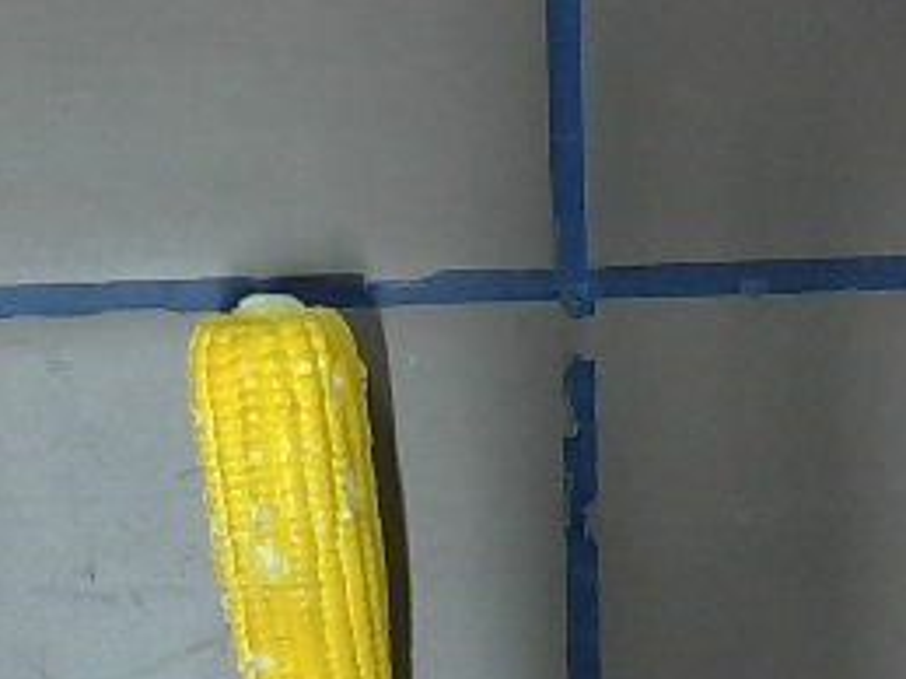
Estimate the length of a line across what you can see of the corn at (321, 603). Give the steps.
Real span ≈ 4.6 cm
Edges: (225, 614), (385, 596)
Apparent span = sqrt((385 - 225)^2 + (614 - 596)^2) = 161 px
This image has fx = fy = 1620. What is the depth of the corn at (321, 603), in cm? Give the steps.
Distance from the camera = focal length * real span / apparent span = 1620 * 4.6 / 161 = 46.3 cm
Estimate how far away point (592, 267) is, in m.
0.488
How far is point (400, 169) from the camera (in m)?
0.487
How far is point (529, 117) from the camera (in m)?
0.483
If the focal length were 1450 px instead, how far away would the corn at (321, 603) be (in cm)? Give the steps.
Distance from the camera = focal length * real span / apparent span = 1450 * 4.6 / 161 = 41.4 cm
